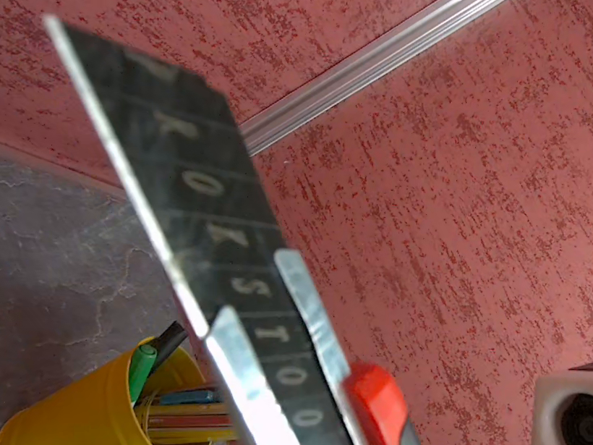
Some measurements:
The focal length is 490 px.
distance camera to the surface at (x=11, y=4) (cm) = 44
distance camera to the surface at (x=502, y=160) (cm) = 61
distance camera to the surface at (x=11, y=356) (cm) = 43
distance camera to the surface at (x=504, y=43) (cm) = 63
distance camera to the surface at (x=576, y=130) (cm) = 58
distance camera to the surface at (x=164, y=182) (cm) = 7
